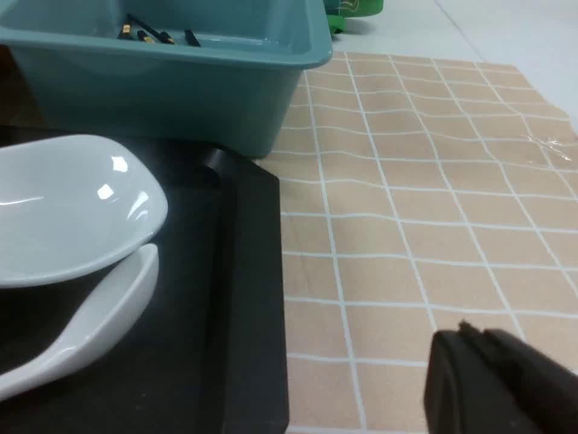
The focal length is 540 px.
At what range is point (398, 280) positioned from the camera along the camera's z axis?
34.1cm

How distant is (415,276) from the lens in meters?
0.345

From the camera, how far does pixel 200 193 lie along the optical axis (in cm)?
38.2

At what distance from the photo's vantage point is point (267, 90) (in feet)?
1.226

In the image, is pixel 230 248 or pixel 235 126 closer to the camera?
pixel 230 248

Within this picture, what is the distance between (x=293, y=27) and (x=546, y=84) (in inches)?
12.24

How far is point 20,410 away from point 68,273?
66mm

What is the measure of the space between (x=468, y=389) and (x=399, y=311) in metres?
0.239

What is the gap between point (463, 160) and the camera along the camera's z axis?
467mm

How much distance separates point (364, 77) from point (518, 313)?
32.7 cm

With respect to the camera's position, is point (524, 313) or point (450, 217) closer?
point (524, 313)

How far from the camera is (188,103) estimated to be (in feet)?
1.253

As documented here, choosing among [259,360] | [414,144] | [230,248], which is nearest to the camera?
[259,360]

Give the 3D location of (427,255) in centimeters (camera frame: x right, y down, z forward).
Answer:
(9.1, 2.6, 36.2)

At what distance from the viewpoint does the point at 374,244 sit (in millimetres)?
365

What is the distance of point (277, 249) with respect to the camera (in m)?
0.305

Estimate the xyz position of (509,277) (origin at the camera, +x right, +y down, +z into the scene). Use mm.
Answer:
(141, 39, 355)
